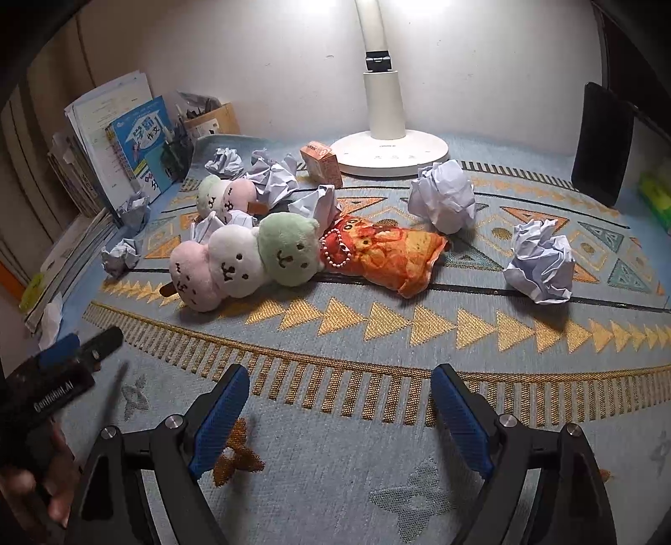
camera range to the spot at pixel 516,219: 184 mm
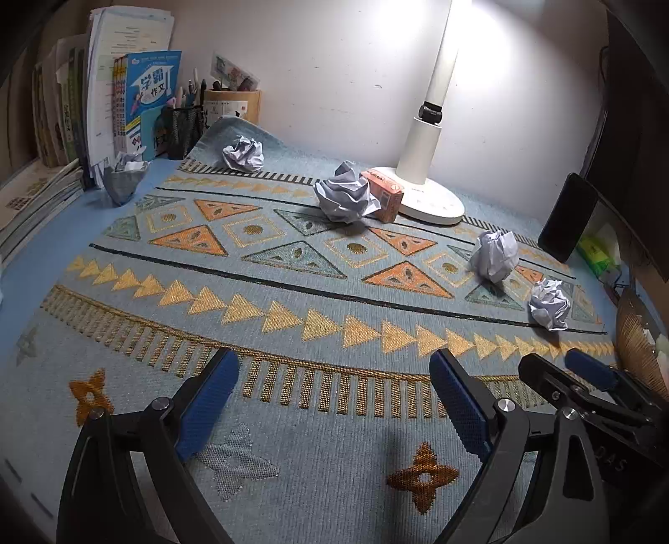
camera range to the spot at pixel 312,154: 405 mm
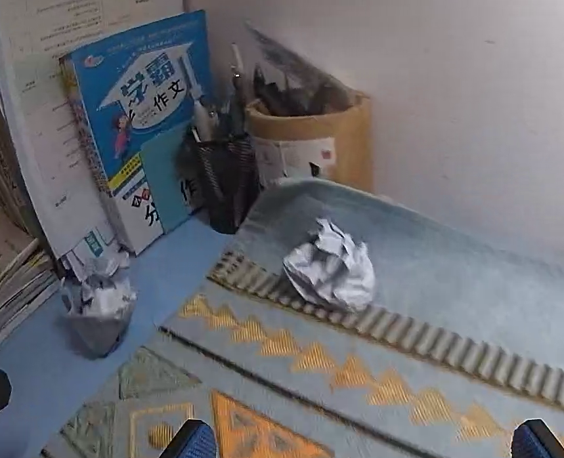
camera range to the spot at pixel 184,282: 330 mm
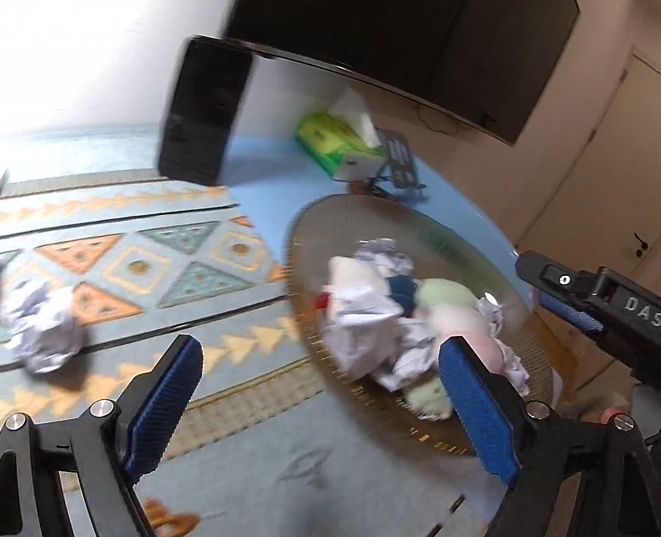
camera range to the spot at pixel 341,276: 270 mm
